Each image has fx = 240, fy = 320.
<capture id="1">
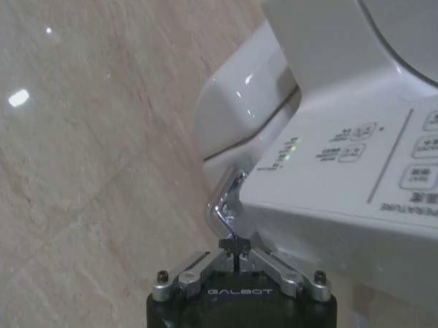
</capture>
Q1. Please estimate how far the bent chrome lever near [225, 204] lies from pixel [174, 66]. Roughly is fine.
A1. Estimated: 233 mm.

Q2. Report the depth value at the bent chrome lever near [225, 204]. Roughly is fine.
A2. 232 mm from the camera.

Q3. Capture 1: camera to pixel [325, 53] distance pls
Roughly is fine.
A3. Approximately 167 mm.

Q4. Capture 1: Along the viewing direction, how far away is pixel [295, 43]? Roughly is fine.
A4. About 181 mm.

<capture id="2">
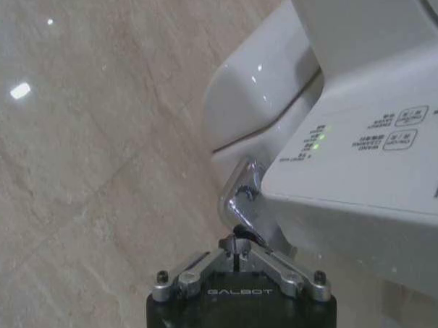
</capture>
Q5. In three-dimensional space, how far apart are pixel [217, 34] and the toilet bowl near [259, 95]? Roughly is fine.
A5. Close to 226 mm.

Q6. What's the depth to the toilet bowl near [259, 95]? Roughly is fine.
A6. That's 215 mm.

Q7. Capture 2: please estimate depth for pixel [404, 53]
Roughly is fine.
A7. 136 mm, roughly.

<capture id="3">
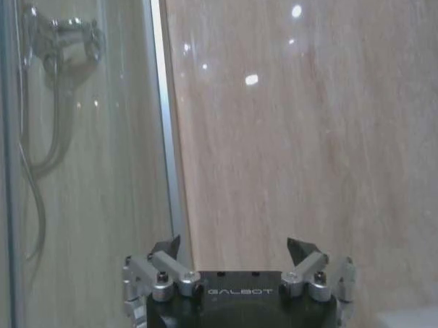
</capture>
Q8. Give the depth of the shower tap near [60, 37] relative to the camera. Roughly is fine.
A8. About 659 mm.

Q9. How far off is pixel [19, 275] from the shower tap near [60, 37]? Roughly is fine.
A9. Somewhere around 501 mm.

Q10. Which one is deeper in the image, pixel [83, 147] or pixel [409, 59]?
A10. It would be pixel [83, 147].

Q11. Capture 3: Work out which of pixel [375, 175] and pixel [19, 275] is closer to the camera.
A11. Pretty sure it's pixel [375, 175].

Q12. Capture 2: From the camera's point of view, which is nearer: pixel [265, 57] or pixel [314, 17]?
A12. Pixel [314, 17].

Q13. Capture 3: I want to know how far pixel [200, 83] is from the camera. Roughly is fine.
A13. Estimated at 588 mm.

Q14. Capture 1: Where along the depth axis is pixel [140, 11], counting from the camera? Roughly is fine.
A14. Around 377 mm.

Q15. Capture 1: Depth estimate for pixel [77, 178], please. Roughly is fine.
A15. Its depth is about 316 mm.

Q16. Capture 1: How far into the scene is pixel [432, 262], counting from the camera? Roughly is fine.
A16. Estimated at 76 mm.

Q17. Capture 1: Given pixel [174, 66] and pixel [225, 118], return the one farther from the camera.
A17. Probably pixel [174, 66].

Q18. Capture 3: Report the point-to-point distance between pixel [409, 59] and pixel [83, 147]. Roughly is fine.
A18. I get 808 mm.

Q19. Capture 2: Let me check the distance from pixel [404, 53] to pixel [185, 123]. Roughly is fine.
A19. Around 279 mm, point to point.

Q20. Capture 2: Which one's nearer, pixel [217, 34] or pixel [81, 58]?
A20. Pixel [81, 58] is the nearer one.

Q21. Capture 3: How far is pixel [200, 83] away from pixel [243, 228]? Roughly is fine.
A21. Close to 289 mm.

